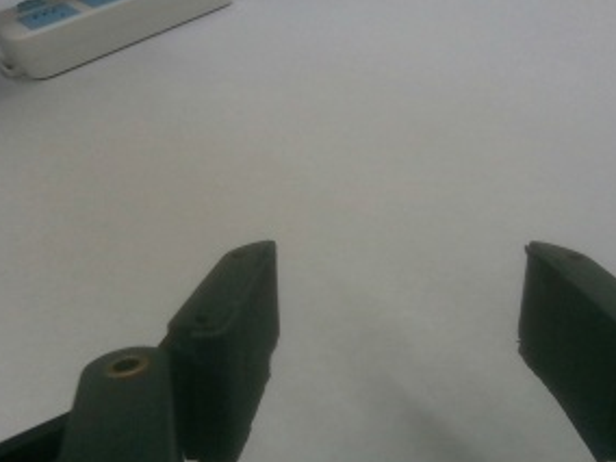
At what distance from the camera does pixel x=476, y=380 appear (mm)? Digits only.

149

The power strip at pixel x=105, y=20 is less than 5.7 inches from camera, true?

No

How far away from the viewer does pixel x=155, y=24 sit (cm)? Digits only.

36.4

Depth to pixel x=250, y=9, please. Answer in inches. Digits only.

14.8

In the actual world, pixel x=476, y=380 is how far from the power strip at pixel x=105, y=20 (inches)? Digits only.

13.2

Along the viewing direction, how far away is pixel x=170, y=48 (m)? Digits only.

0.340

